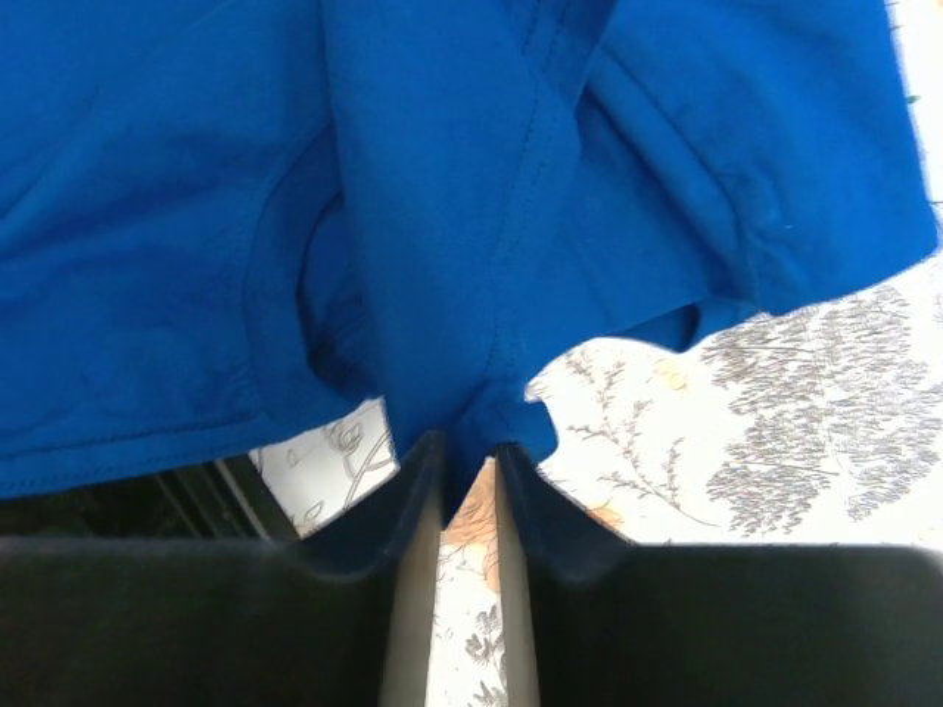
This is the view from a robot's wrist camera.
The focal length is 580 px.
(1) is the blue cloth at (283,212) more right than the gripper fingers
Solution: No.
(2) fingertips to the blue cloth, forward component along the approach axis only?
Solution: The blue cloth: 6.1 centimeters.
